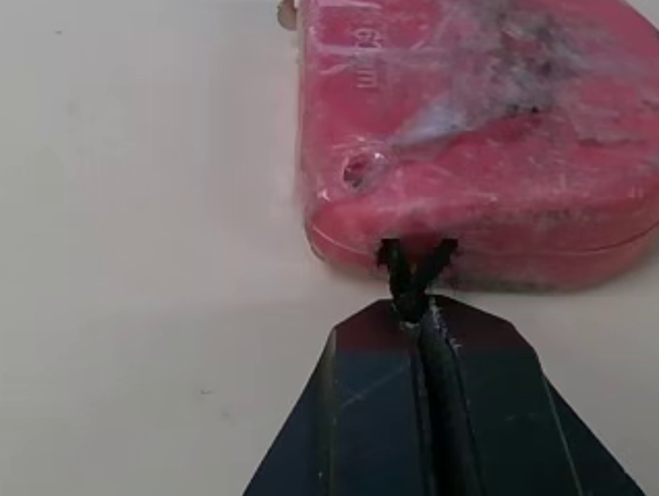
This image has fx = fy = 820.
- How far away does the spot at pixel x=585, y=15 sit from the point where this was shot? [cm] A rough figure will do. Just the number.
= 13
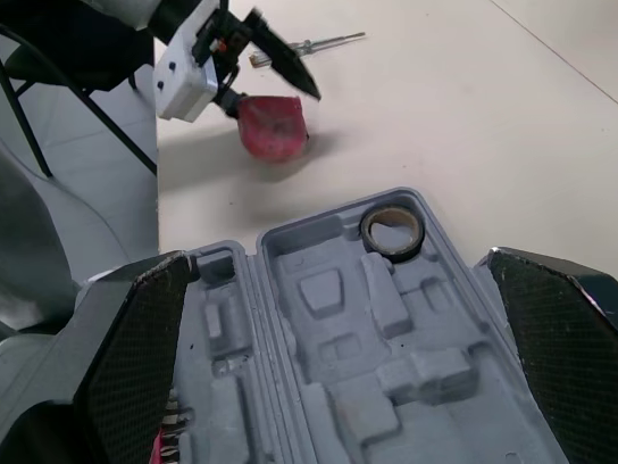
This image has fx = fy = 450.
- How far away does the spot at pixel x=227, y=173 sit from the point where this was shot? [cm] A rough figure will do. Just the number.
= 39
